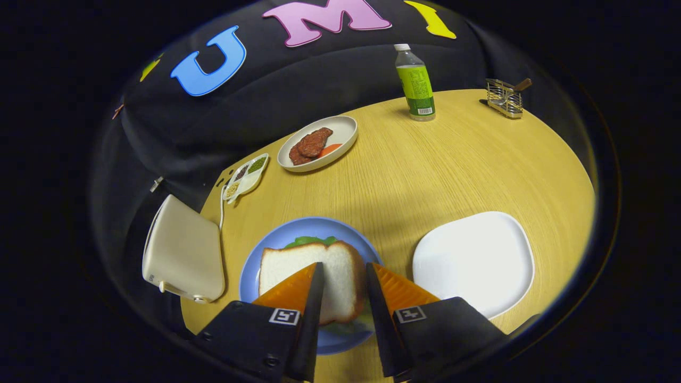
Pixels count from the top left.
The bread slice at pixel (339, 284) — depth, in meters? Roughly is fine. Approx. 0.14 m
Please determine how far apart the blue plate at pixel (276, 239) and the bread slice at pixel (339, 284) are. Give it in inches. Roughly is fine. Approx. 5 in
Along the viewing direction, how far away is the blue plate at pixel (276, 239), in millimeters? Approx. 229 mm
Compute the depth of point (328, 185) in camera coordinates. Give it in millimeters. Approx. 297 mm
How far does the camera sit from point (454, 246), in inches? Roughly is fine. Approx. 6 in
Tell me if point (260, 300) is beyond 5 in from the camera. No
